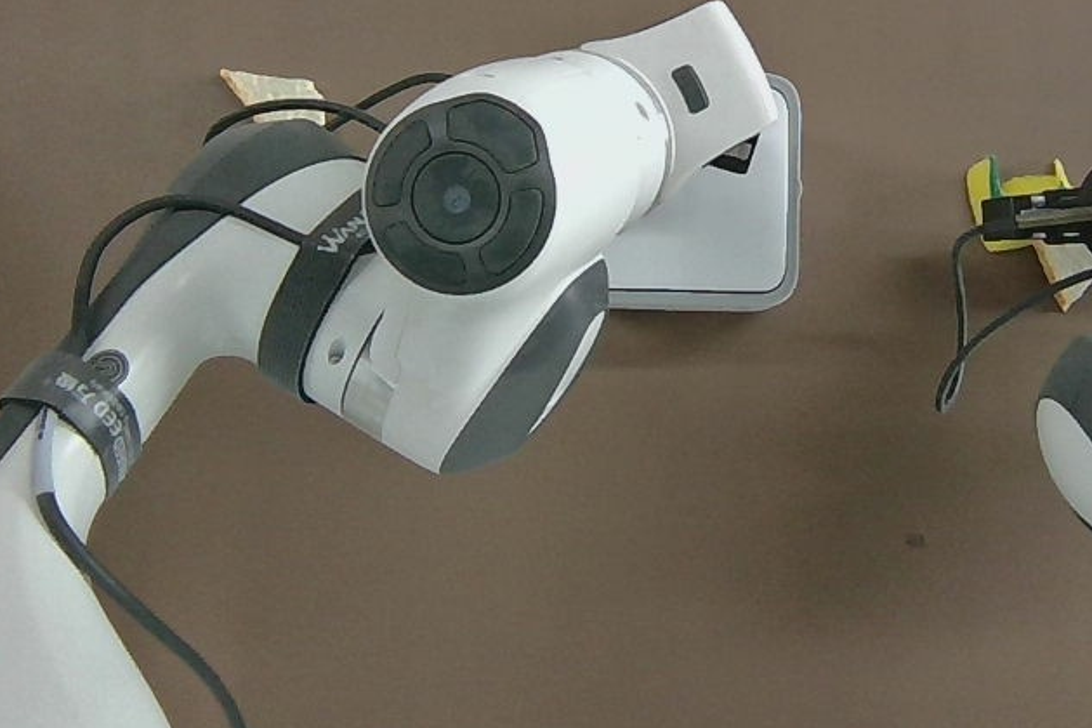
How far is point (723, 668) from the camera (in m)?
0.838
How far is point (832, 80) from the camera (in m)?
0.894
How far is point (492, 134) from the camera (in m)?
0.418
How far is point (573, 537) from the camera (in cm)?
84.9
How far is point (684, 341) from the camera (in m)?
0.863
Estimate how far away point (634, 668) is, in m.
0.833
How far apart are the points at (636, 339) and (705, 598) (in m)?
0.189
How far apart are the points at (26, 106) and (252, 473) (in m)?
0.322
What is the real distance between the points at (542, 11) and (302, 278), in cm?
46.4
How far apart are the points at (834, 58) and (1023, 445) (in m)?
0.315
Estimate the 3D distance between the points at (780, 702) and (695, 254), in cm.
32.9
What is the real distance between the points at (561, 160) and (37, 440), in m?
0.204
